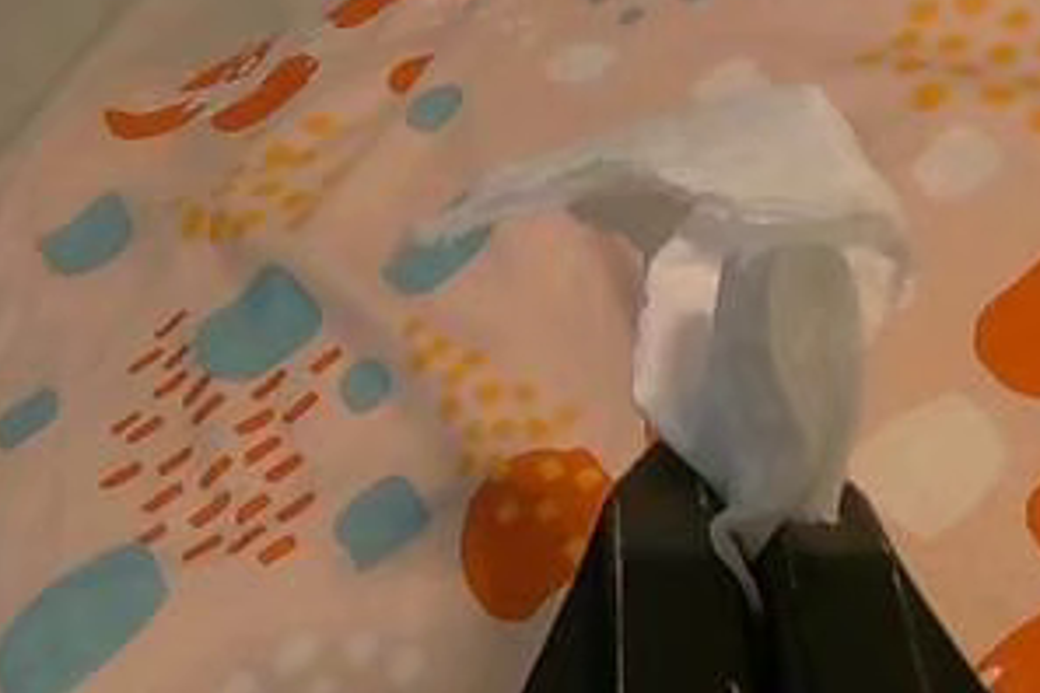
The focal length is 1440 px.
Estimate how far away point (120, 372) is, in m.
0.321
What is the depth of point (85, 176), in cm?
38.1
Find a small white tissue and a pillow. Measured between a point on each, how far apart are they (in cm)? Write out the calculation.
Small white tissue: at (761, 351), depth ≈ 9.2 cm
Pillow: at (106, 554), depth ≈ 29.0 cm
Offset across the image ≈ 12.1 cm
Depth offset = 29.0 − 9.2 = 19.8 cm
Straight-line distance = √(offset across the image² + depth offset²) = √(12.1² + 19.8²) = 23.2 cm
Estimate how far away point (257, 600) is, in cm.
27.9
